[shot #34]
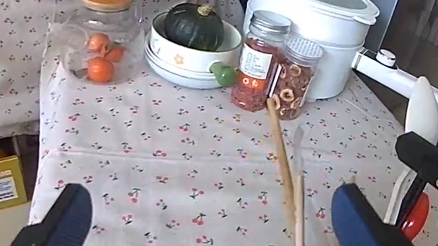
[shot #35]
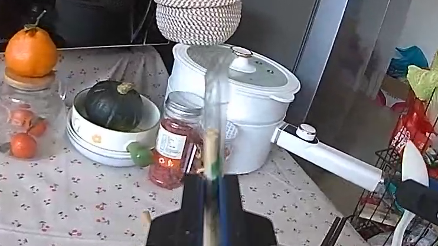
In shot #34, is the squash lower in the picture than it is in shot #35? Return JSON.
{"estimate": "no"}
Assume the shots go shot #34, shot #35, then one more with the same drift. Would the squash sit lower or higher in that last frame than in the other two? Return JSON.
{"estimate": "lower"}
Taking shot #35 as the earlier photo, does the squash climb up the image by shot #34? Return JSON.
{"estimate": "yes"}
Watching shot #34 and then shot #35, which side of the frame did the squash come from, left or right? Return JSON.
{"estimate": "right"}
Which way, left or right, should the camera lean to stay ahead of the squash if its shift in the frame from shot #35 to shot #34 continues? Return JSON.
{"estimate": "right"}
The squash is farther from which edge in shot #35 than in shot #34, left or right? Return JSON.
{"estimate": "right"}
